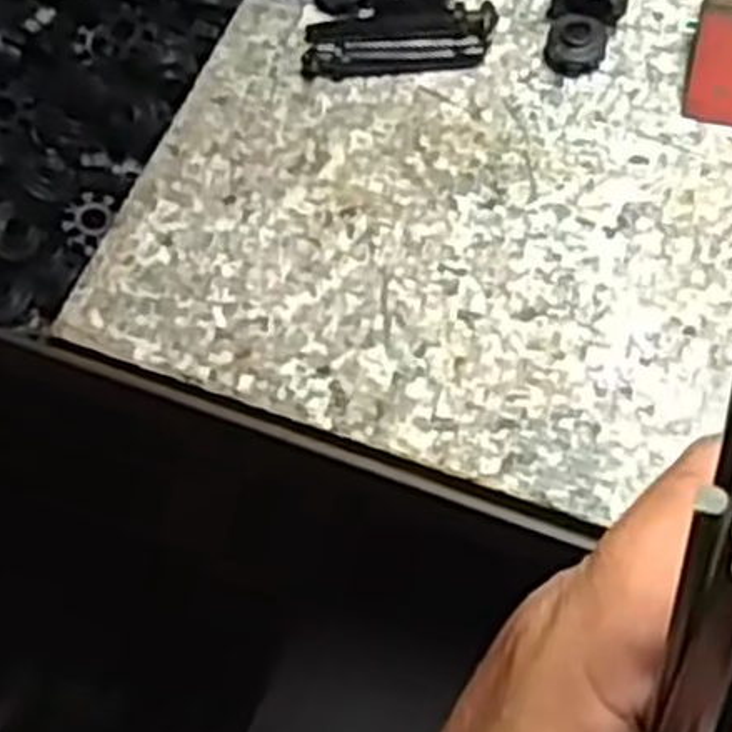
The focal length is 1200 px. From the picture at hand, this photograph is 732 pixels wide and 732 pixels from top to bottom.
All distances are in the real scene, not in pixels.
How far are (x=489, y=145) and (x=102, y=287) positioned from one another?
4.92 inches

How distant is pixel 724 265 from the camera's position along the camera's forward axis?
13.34 inches

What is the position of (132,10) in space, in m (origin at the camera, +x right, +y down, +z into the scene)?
(-0.076, -0.116, 0.390)

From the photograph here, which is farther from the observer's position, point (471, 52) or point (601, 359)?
point (471, 52)

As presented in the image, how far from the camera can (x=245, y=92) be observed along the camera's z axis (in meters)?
0.389

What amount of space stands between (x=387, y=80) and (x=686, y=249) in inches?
4.39

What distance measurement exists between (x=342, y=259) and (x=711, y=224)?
0.359ft

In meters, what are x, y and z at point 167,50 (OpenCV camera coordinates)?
(-0.064, -0.101, 0.383)

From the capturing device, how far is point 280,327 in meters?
0.350

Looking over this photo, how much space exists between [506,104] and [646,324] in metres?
0.088

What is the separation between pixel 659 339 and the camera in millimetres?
333

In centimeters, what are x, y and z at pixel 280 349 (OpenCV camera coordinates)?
(-2.4, -0.5, 34.7)

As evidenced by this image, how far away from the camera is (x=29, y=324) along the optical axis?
1.264ft

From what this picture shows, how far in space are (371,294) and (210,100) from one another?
3.61 inches

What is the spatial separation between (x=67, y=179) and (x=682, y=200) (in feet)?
0.629

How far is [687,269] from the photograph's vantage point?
0.340 m

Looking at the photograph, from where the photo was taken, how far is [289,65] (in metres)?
0.390

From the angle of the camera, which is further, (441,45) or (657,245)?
(441,45)

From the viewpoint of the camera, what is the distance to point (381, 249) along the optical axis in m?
0.356

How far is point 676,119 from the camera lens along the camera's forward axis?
36.2 centimetres
